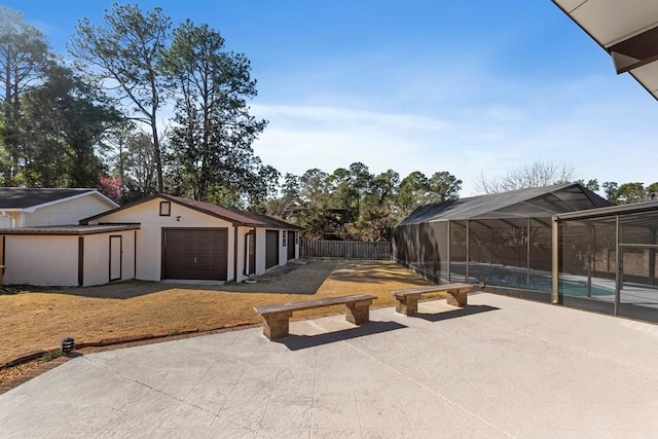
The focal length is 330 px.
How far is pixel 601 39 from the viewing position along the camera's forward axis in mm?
2611

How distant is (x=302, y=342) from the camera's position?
480 cm

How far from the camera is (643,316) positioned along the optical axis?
6227mm

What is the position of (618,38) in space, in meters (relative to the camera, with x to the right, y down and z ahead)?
(2.23, -1.40, 2.54)

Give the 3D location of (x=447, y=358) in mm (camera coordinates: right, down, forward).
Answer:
(1527, 1785, 4234)

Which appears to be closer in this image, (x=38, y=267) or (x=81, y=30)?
(x=38, y=267)

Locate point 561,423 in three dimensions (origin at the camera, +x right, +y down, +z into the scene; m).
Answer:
(1.96, 1.71, 2.77)

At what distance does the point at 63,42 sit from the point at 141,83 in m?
4.77

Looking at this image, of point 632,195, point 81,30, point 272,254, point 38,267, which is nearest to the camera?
point 38,267

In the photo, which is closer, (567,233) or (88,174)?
(567,233)

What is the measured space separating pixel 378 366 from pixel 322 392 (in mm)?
934

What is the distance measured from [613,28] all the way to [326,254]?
20.6 m

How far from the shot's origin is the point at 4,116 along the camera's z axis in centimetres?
1998

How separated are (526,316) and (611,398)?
3.44m

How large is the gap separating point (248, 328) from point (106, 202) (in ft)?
51.8

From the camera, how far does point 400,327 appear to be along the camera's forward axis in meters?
5.60

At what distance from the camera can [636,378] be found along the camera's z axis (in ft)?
12.0

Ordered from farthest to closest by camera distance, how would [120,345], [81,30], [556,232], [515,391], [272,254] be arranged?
[81,30]
[272,254]
[556,232]
[120,345]
[515,391]

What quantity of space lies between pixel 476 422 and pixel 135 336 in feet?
15.4

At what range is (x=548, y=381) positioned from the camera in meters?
3.56

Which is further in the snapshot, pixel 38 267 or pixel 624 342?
pixel 38 267

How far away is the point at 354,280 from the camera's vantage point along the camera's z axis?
12312 millimetres

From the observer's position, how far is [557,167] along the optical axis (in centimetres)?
2422
